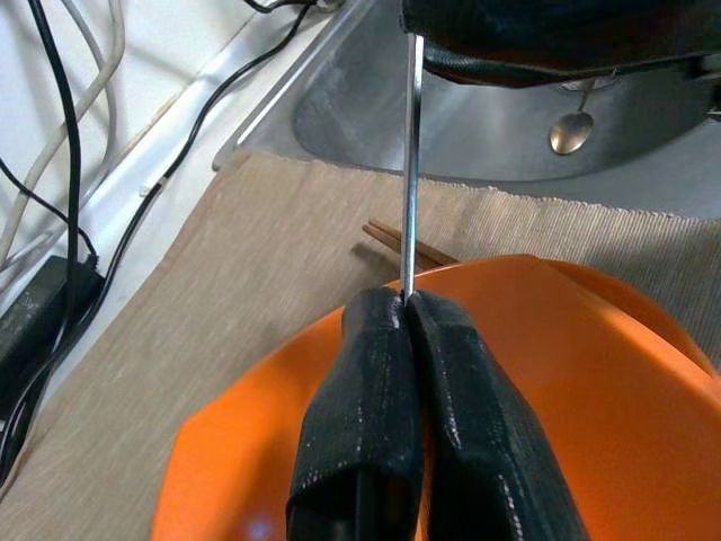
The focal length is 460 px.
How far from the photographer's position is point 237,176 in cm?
38.9

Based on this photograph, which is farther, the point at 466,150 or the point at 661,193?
the point at 466,150

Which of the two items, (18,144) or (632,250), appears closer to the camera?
(632,250)

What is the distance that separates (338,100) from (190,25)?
0.548 feet

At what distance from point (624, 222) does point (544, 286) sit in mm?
107

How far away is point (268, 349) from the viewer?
277mm

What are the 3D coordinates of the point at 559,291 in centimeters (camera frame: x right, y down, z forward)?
(6.0, 0.6, 14.0)

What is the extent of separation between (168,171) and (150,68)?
0.101 metres

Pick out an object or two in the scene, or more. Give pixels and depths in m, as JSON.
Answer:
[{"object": "metal utensil", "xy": [410, 168], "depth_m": 0.106}]

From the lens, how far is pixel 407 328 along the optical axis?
8.2 centimetres

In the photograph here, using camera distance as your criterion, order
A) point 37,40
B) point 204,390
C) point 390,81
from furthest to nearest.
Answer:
point 390,81 > point 37,40 > point 204,390

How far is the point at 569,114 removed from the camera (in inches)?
21.78

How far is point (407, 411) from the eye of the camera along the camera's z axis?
2.41 inches

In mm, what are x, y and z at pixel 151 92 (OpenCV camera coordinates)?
(-212, -177, 448)

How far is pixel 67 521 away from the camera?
0.872 ft

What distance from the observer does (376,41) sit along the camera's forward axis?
51.1cm

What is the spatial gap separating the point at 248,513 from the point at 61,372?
10.53 inches

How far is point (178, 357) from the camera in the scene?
306 mm
